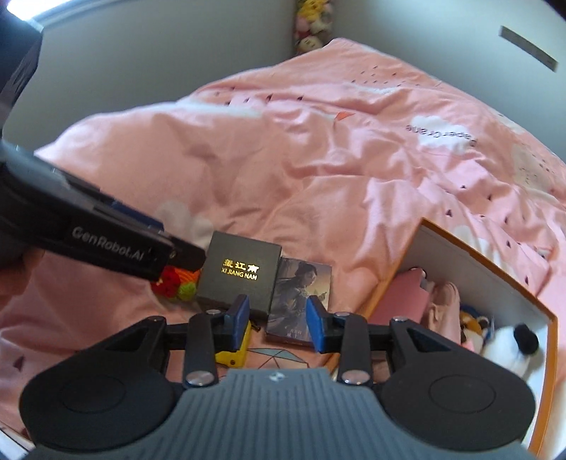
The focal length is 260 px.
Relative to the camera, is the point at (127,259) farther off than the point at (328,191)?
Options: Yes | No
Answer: No
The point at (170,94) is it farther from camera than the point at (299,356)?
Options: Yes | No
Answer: Yes
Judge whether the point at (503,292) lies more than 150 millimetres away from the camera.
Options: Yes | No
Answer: Yes
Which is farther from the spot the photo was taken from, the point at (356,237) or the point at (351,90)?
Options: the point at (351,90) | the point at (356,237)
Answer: the point at (351,90)
